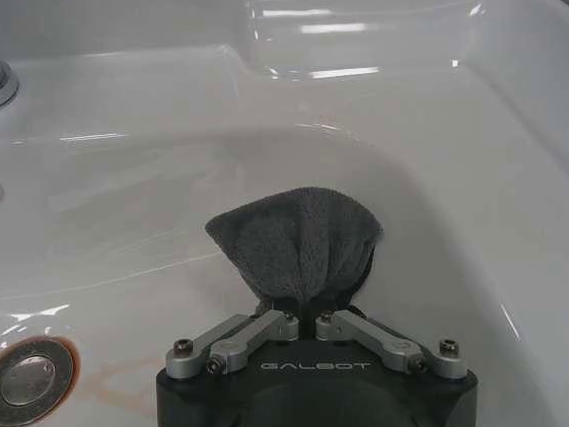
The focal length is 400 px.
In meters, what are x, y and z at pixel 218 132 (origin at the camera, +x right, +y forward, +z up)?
(-0.040, 0.239, 0.049)

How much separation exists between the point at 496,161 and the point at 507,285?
0.250 ft

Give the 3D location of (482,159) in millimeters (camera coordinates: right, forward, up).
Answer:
(107, 213, 29)

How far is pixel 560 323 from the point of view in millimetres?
157

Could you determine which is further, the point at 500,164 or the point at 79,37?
the point at 79,37

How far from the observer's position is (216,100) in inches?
10.07

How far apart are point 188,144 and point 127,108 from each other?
51 mm

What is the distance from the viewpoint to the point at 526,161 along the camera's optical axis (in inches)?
8.33

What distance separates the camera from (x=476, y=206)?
19.3 cm

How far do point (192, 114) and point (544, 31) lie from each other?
227mm

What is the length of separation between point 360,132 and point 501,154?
0.080m

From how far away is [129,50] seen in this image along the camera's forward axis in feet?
0.906

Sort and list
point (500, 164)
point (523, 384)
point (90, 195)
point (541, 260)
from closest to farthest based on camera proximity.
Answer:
point (523, 384)
point (541, 260)
point (500, 164)
point (90, 195)

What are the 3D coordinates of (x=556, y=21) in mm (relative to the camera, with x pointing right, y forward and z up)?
(169, 244, 119)

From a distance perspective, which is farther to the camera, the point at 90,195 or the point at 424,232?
the point at 90,195

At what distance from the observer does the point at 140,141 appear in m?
0.235

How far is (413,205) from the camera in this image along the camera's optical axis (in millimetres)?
201

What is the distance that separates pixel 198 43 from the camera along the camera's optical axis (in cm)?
28.1

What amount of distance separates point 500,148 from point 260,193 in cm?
14.2

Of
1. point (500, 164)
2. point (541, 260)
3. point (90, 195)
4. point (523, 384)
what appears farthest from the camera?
point (90, 195)

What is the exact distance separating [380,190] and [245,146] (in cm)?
8.4

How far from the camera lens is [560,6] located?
0.249 m

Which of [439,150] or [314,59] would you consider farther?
[314,59]
